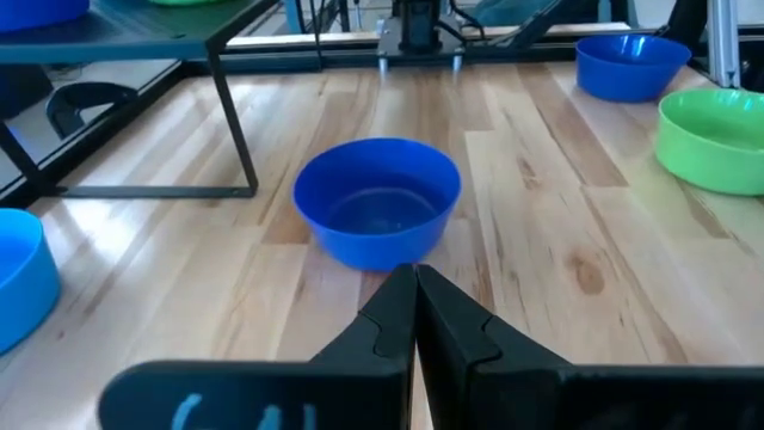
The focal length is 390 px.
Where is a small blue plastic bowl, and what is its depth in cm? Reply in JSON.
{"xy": [30, 284], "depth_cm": 23.3}
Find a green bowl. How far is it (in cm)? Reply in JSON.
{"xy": [709, 148], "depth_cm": 28.0}
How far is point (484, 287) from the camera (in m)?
0.249
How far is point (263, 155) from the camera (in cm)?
38.7
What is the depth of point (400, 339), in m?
0.064
